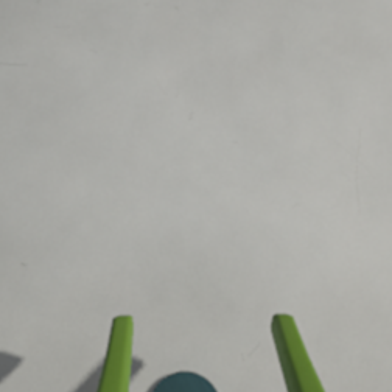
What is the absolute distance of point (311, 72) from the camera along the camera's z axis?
0.648 ft

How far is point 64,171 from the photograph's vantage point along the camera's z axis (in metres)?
0.165

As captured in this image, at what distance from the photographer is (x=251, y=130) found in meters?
0.183

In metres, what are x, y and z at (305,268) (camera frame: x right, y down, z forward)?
(0.042, 0.028, 0.166)

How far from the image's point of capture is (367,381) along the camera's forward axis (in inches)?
6.08

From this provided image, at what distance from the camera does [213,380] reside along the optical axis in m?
0.147

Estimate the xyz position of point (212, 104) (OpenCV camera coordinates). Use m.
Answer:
(0.007, -0.039, 0.185)

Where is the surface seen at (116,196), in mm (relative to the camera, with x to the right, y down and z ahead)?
(-32, 0, 165)

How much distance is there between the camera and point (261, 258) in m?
0.165

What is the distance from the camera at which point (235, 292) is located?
0.520 ft

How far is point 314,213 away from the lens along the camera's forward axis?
17.4 cm

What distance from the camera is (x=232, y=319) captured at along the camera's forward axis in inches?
6.10
